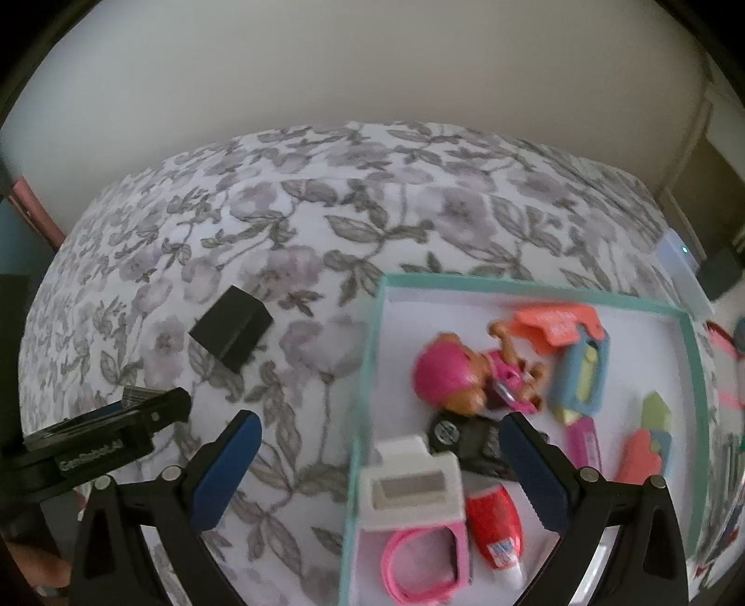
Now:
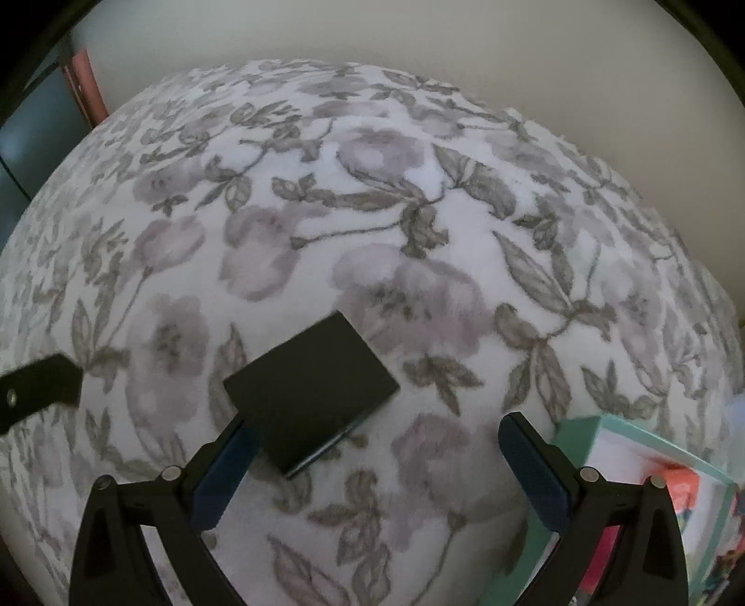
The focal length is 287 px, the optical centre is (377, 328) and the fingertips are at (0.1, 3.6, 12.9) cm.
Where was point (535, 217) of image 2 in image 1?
[351, 194]
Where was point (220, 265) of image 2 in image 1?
[183, 294]
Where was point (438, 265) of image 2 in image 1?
[290, 248]
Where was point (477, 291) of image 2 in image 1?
[312, 251]
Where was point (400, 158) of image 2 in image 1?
[264, 199]
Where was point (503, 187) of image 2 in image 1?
[325, 187]
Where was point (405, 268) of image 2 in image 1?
[272, 257]
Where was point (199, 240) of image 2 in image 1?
[169, 287]
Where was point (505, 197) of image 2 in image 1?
[329, 192]
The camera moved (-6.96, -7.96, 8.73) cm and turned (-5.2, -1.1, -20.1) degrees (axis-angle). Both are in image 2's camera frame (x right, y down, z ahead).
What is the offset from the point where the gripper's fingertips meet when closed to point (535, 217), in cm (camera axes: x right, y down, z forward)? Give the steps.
Match in image 1: (351, 194)
Lens distortion: too large to triangulate
Depth ≈ 15.0 cm
Right of the camera ≈ 9.9 cm
Down from the camera ≈ -7.0 cm
Offset = (right, down, depth) - fingertips = (9.9, -7.0, 15.0) - (0.1, 3.6, 12.9) = (9.8, -10.6, 2.1) cm
Between the fingers? no
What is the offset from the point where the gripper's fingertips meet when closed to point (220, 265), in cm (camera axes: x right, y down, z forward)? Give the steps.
Match in image 1: (183, 294)
Lens distortion: too large to triangulate
Depth ≈ 13.7 cm
Right of the camera ≈ -8.6 cm
Down from the camera ≈ -3.4 cm
Offset = (right, down, depth) - fingertips = (-8.6, -3.4, 13.7) - (0.1, 3.6, 12.9) = (-8.7, -7.0, 0.8) cm
Between the fingers? no
